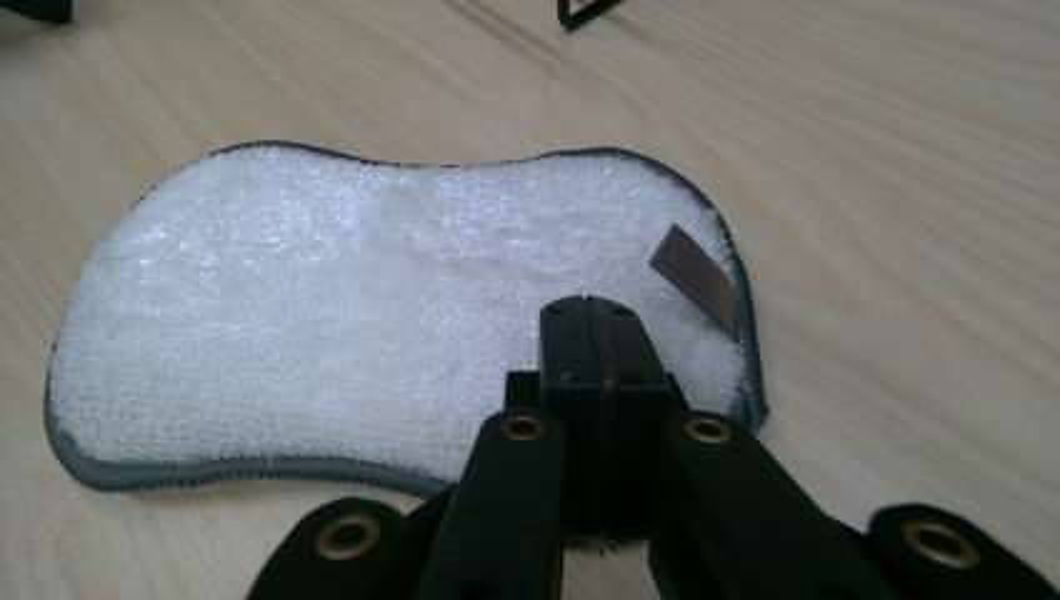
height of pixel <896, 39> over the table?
0.000 m

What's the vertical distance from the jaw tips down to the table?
0.022 m

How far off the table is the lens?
0.124 m

